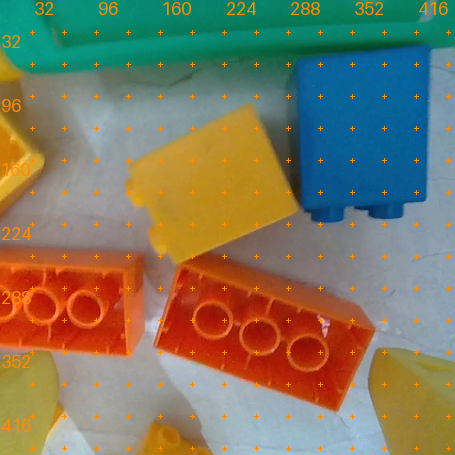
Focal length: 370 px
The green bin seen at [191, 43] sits 0.081 metres from the gripper's fingertips.
